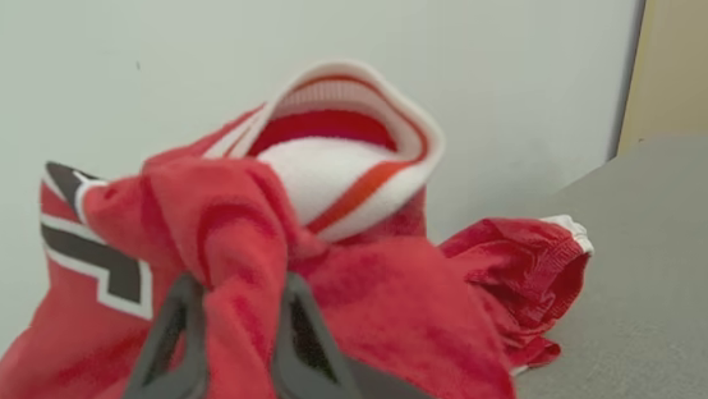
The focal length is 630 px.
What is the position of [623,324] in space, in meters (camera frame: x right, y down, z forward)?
(0.237, 0.113, 0.626)

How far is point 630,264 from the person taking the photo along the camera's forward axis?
2.397ft

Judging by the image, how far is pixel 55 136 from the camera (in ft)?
1.791

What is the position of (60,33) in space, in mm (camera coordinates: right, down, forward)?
(-264, -151, 525)

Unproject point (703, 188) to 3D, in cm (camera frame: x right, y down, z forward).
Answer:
(44.9, -1.4, 92.6)

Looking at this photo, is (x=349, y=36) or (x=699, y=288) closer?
(x=699, y=288)

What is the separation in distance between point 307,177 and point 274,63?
67.2cm

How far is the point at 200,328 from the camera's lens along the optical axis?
84mm

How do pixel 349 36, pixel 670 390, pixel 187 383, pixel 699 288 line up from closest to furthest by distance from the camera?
1. pixel 187 383
2. pixel 670 390
3. pixel 699 288
4. pixel 349 36

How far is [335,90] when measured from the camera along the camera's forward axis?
11.4cm

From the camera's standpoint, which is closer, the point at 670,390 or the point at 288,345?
the point at 288,345

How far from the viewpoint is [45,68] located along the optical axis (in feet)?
1.711

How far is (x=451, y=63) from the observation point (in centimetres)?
106.0

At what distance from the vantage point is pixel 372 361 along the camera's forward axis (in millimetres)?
104

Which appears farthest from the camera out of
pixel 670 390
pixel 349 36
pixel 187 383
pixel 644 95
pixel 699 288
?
pixel 644 95

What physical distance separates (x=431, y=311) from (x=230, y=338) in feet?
0.126

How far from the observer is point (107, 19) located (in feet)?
1.838

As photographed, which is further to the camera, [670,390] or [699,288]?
[699,288]

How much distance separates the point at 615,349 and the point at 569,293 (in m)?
0.065

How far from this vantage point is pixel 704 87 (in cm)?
143.5

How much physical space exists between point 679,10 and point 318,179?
1.521m

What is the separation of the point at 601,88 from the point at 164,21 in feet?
4.086
